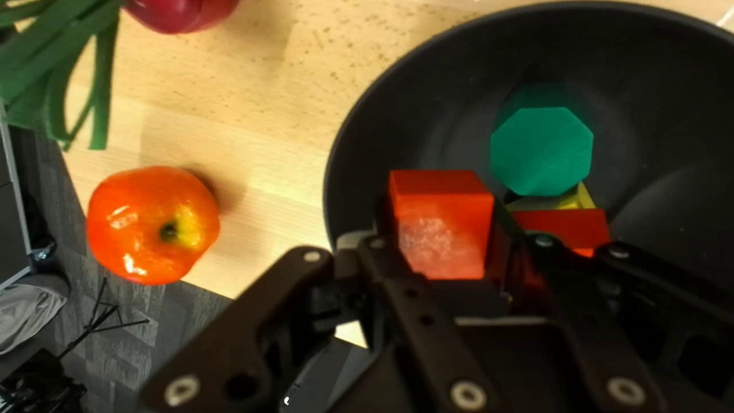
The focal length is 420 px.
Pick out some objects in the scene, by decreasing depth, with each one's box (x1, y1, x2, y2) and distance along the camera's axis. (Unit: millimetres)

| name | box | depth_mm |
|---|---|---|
| black tripod | [58, 278, 149, 360] | 2301 |
| red tomato | [87, 166, 220, 285] | 246 |
| yellow block | [506, 182, 596, 211] | 179 |
| black bowl | [324, 2, 734, 286] | 163 |
| green octagonal block | [490, 84, 594, 196] | 162 |
| red block | [512, 209, 611, 257] | 158 |
| green leek | [0, 0, 124, 150] | 151 |
| red block | [389, 170, 494, 279] | 149 |

